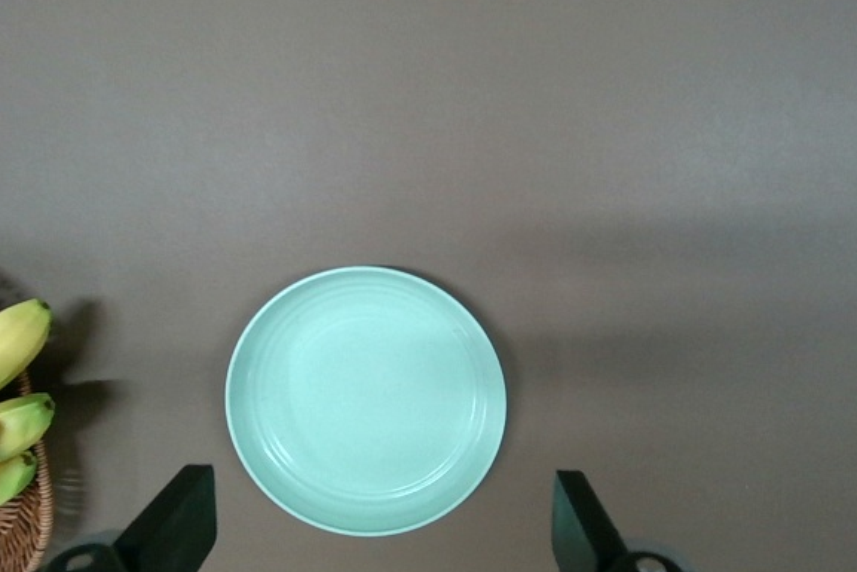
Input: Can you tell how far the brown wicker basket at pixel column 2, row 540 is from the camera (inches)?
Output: 17.4 in
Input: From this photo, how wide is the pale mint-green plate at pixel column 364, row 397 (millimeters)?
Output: 199 mm
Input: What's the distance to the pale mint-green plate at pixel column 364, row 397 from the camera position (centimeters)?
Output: 42.8 cm
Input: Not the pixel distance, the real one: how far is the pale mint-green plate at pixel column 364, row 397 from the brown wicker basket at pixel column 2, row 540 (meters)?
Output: 0.305 m
